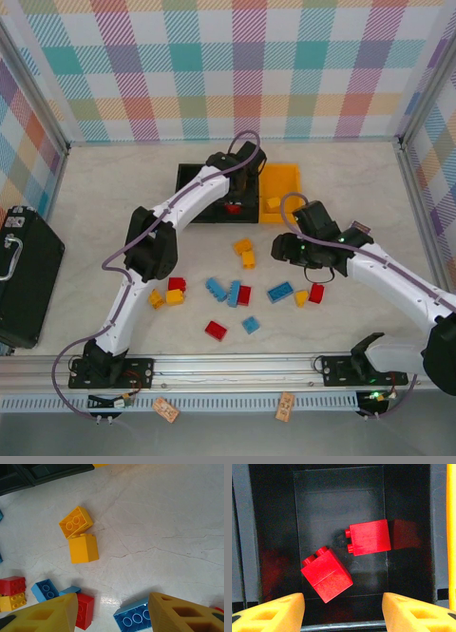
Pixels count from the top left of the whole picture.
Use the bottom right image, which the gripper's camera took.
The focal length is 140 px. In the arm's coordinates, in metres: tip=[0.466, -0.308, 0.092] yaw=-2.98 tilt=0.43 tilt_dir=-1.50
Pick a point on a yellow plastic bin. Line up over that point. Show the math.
Yellow plastic bin: at (452, 534)
Spot straight below the gripper: (341, 586)
Offset right in the picture ≈ 0.061 m
Offset up in the picture ≈ 0.043 m
Picture right, in the arm's axes = (cos(yaw), sin(yaw)) = (cos(-2.98), sin(-2.98)) = (-0.987, -0.161)
Picture up, in the arm's axes = (-sin(yaw), cos(yaw)) = (0.161, -0.987)
Move = offset right × picture right + offset up × picture up = 0.061 × (-0.987, -0.161) + 0.043 × (0.161, -0.987) = (-0.053, -0.052) m
New position = tip + move = (0.466, -0.308) + (-0.053, -0.052) = (0.413, -0.360) m
Distance to move = √((-0.053)² + (-0.052)²) = 0.074 m
Lined up before moving (within 0.02 m)? 0.074 ≥ 0.02, so no
